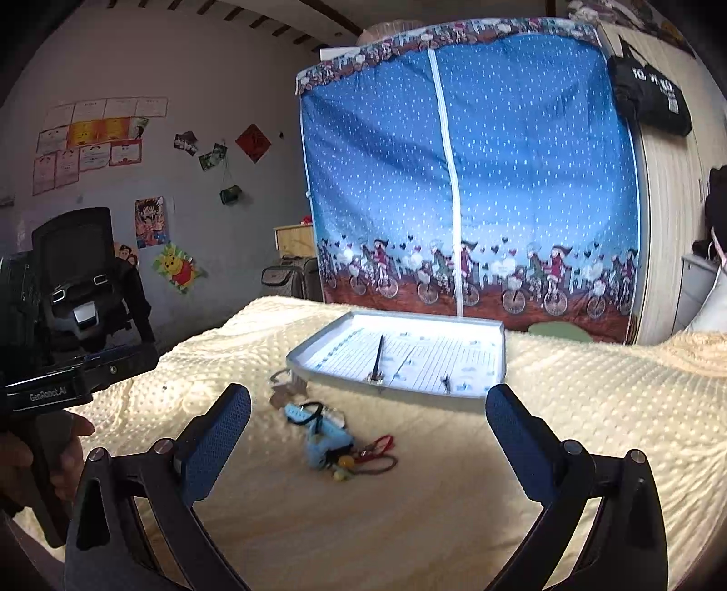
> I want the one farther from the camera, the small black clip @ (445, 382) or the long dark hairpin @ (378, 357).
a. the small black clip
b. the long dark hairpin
b
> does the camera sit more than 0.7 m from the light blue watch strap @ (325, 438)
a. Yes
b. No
b
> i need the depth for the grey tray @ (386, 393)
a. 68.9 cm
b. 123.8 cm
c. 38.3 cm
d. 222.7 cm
c
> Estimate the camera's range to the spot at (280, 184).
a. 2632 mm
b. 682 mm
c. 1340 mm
a
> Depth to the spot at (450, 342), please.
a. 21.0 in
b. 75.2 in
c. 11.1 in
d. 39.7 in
a
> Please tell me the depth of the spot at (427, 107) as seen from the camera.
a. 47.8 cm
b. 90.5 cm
b
